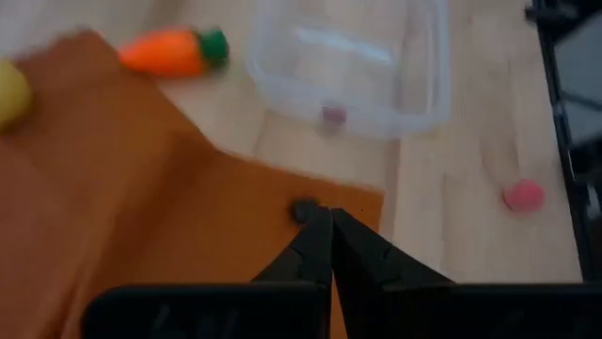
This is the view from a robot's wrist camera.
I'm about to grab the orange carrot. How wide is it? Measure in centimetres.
4.0 cm

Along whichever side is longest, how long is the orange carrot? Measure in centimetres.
8.8 cm

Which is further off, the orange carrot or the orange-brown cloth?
The orange carrot

